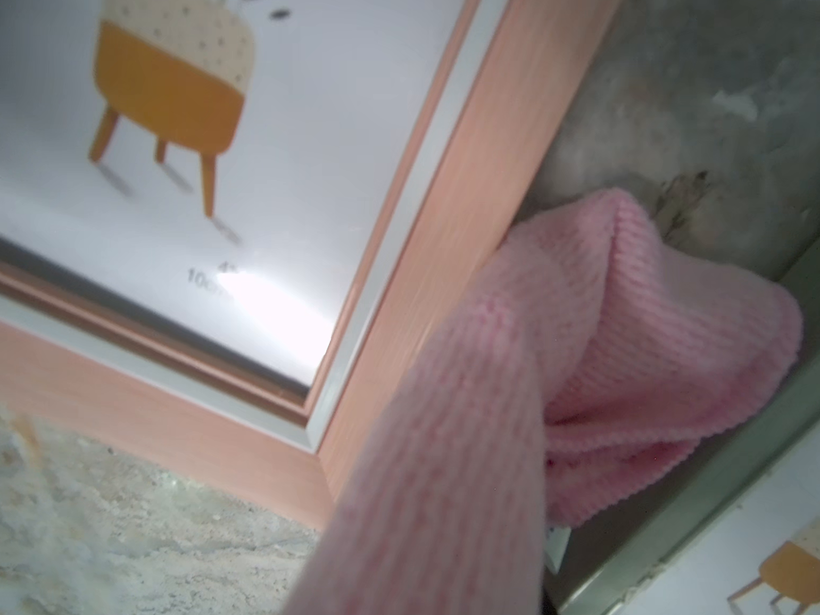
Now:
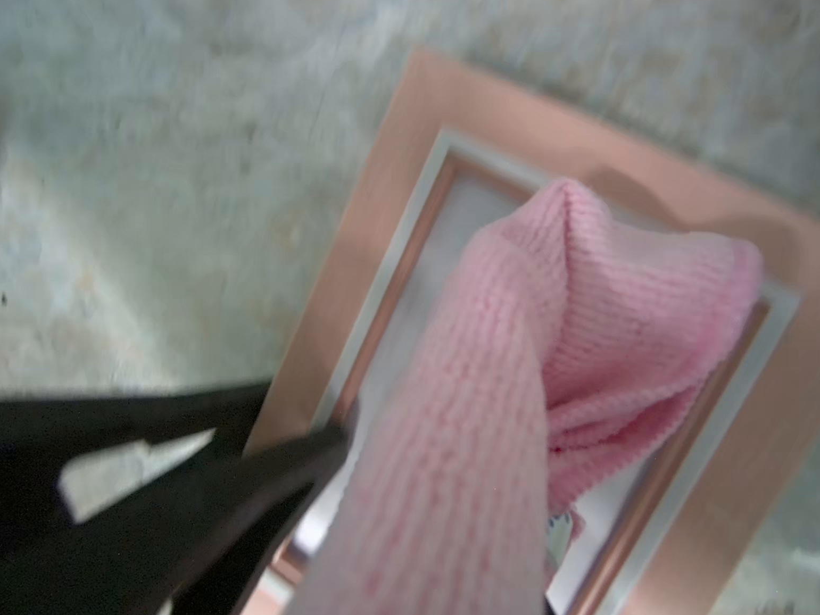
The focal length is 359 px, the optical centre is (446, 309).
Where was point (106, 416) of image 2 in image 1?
moved
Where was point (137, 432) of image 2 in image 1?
moved
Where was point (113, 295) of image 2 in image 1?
out of view
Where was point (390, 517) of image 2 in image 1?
moved
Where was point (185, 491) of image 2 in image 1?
moved
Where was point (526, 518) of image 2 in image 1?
moved
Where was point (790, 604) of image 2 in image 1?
[695, 169]
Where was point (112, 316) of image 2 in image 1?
out of view
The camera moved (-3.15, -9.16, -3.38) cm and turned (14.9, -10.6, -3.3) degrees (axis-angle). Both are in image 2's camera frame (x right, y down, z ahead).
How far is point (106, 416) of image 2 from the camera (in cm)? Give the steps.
Match in image 1: it moved, so can't triangulate
Estimated depth ~ 8.6 cm
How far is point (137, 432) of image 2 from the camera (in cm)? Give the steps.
Match in image 1: it moved, so can't triangulate
Estimated depth ~ 8.9 cm
